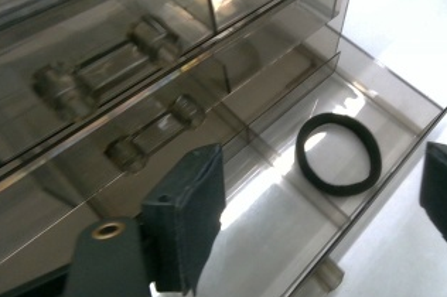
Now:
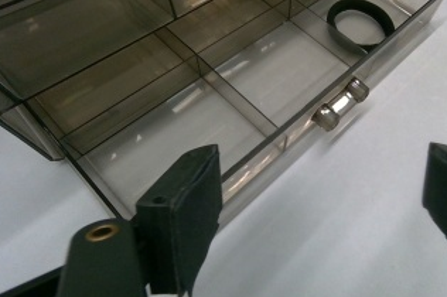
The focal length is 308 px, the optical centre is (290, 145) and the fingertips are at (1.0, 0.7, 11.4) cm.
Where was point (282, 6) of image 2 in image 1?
[242, 134]
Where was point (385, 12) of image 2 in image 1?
[370, 131]
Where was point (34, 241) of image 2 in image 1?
out of view
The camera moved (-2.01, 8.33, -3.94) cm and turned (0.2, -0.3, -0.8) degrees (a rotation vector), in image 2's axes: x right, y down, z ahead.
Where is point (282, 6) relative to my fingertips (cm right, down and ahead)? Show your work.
Match in image 1: (242, 134)
Lens distortion: small
Corrected for the turn = (242, 134) rotated by (-0.2, 0.3, 0.8) degrees = (244, 134)
Disparity in y = 134 - 6 = 128 px
Pixels from centre = 134 - 145 = -11 px
Depth = (focal length * move down - pixels from centre * move ahead) / disparity = (308 * 8.33 - (-11) * (-3.94)) / 128 = (2565.64 - 43.34) / 128 = 2522.3 / 128 = 19.7 cm
Right of the camera = (x - centre x) * depth / focal length = (282 - 290) * 19.7 / 308 = -0.5 cm
Down from the camera = (y - centre y) * depth / focal length = (6 - 145) * 19.7 / 308 = -8.9 cm
From the fingertips = (right, down, depth) - fingertips = (-0.5, -8.9, 19.7) - (1.0, 0.7, 11.4) = (-1.5, -9.6, 8.3) cm
Is that point where the fingertips would close? no
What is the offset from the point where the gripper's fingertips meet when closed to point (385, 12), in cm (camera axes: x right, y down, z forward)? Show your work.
Match in image 1: (370, 131)
Lens distortion: small
Corrected for the turn = (370, 131) rotated by (-0.2, 0.3, 0.8) degrees = (372, 133)
Disparity in y = 133 - 12 = 121 px
Pixels from centre = 133 - 145 = -12 px
Depth = (focal length * move down - pixels from centre * move ahead) / disparity = (308 * 8.33 - (-12) * (-3.94)) / 121 = (2565.64 - 47.28) / 121 = 2518.36 / 121 = 20.8 cm
Right of the camera = (x - centre x) * depth / focal length = (385 - 290) * 20.8 / 308 = 6.4 cm
Down from the camera = (y - centre y) * depth / focal length = (12 - 145) * 20.8 / 308 = -9.0 cm
From the fingertips = (right, down, depth) - fingertips = (6.4, -9.0, 20.8) - (1.0, 0.7, 11.4) = (5.4, -9.7, 9.4) cm
Is that point where the fingertips would close? no
